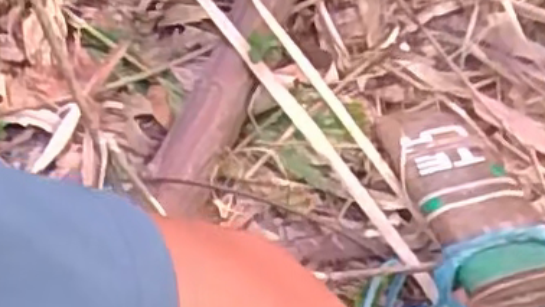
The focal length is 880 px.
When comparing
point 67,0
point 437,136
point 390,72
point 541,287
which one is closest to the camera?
point 541,287

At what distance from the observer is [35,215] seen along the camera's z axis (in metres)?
0.272

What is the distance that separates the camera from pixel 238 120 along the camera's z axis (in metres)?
0.817

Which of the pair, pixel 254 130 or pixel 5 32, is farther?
pixel 5 32

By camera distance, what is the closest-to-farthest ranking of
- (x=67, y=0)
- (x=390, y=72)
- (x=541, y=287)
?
(x=541, y=287) < (x=390, y=72) < (x=67, y=0)

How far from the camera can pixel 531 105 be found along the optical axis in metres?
0.855

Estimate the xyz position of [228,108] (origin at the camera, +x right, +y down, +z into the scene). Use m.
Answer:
(-0.041, -0.041, 0.809)

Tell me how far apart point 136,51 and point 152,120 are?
0.347ft

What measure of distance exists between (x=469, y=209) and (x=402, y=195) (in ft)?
0.243

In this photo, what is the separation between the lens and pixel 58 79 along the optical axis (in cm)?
92.8

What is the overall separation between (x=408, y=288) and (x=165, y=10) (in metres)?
0.424

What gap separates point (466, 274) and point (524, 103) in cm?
26.8

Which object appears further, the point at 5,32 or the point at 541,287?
the point at 5,32

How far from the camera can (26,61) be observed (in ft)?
3.091

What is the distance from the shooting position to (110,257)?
0.953 ft

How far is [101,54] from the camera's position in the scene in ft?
3.116

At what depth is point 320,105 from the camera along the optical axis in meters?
0.865

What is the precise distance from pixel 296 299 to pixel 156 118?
54.5 centimetres

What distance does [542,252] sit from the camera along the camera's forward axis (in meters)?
0.649

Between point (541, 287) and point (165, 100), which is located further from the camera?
point (165, 100)

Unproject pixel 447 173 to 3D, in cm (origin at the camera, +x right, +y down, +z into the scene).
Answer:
(15.0, 1.7, 75.1)

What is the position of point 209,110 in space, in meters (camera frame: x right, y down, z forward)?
(-0.059, -0.041, 0.821)

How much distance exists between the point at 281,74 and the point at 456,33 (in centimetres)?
18.8
